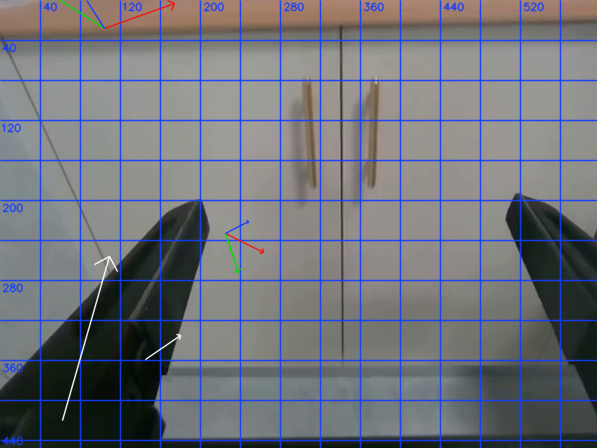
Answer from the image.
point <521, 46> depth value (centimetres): 45.2
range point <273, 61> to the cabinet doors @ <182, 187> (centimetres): 22.8
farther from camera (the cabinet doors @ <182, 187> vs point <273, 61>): cabinet doors @ <182, 187>
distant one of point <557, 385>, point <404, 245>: point <557, 385>
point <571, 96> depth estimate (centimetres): 48.1
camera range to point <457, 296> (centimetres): 70.3
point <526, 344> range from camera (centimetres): 77.1
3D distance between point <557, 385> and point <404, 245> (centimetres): 57.7
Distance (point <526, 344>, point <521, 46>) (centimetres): 58.2
